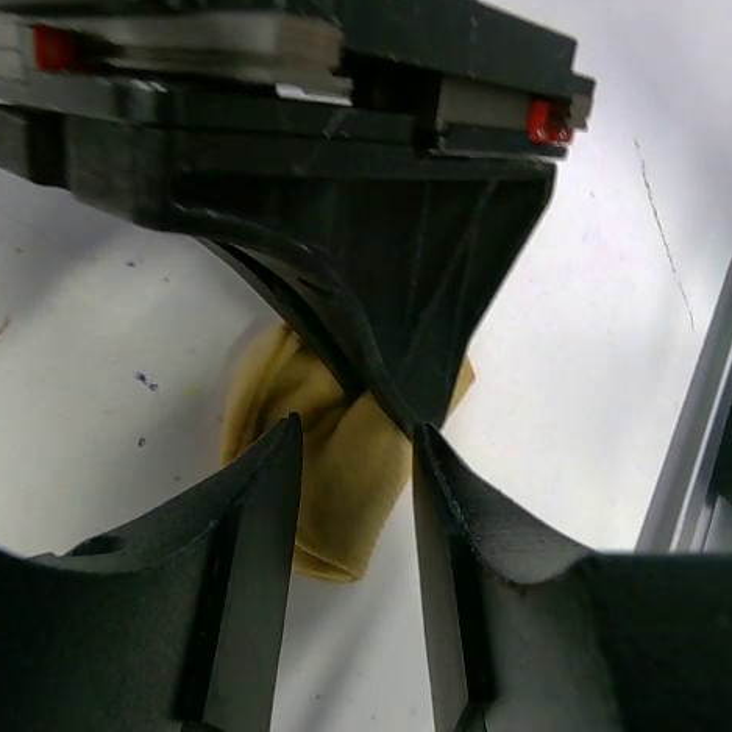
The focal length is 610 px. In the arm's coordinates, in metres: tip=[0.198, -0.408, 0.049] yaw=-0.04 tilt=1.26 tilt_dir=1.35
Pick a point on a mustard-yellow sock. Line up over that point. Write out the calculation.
Mustard-yellow sock: at (339, 492)
Spot straight below the gripper: (329, 444)
Gap right in the image ≈ 0.005 m
Gap up in the image ≈ -0.013 m
Image right, in the arm's axes = (cos(yaw), sin(yaw)) = (cos(-0.04), sin(-0.04)) = (0.999, -0.040)
Image up, in the arm's axes = (-sin(yaw), cos(yaw)) = (0.040, 0.999)
Move = gap right * image right + gap up * image up = 0.005 * (0.999, -0.040) + (-0.013) * (0.040, 0.999) = (0.004, -0.013) m
Target = tip + move = (0.198, -0.408) + (0.004, -0.013) = (0.202, -0.421) m
Length of the move = sqrt(0.004^2 + (-0.013)^2) = 0.014 m
Lined up to begin with (within 0.02 m)? 0.014 < 0.02, so yes
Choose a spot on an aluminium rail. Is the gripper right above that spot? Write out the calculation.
Aluminium rail: at (720, 373)
Spot straight below the gripper: (329, 444)
Gap right in the image ≈ 0.214 m
Gap up in the image ≈ 0.060 m
Image right, in the arm's axes = (cos(yaw), sin(yaw)) = (cos(-0.04), sin(-0.04)) = (0.999, -0.040)
Image up, in the arm's axes = (-sin(yaw), cos(yaw)) = (0.040, 0.999)
Move = gap right * image right + gap up * image up = 0.214 * (0.999, -0.040) + 0.060 * (0.040, 0.999) = (0.216, 0.051) m
Target = tip + move = (0.198, -0.408) + (0.216, 0.051) = (0.414, -0.357) m
Length of the move = sqrt(0.216^2 + 0.051^2) = 0.222 m
Lined up (within 0.02 m)? 0.222 >= 0.02, so no
